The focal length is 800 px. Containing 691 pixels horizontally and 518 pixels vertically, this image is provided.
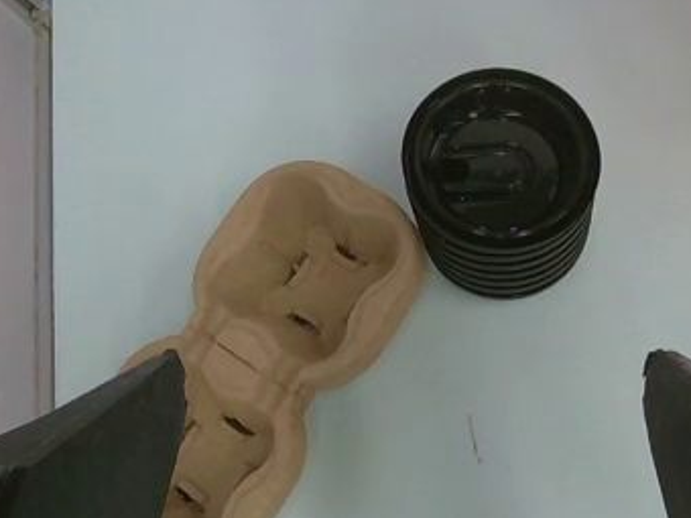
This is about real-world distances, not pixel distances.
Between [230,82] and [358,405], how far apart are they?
0.232 m

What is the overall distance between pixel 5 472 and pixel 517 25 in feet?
1.457

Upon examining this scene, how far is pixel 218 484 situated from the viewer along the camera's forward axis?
416 mm

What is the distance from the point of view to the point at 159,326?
0.483m

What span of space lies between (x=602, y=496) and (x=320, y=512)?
0.477 feet

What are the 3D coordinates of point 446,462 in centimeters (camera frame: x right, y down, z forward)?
(5.2, 10.5, 40.4)

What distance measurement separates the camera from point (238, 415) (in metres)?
0.408

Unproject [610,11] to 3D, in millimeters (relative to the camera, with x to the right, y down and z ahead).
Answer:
(158, -148, 463)

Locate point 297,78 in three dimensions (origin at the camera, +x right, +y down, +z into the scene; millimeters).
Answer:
(-29, -115, 512)

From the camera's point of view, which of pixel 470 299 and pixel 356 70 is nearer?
pixel 470 299

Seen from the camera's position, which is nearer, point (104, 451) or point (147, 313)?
point (104, 451)

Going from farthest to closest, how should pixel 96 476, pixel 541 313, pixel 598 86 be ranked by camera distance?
pixel 598 86
pixel 541 313
pixel 96 476

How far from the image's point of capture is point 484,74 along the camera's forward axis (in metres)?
0.368

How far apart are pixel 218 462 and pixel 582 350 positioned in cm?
19.8

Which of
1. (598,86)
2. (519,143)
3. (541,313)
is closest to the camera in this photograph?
(519,143)

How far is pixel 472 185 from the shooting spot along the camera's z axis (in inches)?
14.49

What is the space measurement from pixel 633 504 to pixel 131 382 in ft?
1.031

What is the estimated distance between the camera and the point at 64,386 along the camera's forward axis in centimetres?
48.9

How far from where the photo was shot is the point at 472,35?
19.09 inches

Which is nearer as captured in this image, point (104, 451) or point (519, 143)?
point (104, 451)

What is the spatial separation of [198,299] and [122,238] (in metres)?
0.126

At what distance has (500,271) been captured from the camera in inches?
14.64

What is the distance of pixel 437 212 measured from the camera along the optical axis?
0.354 m
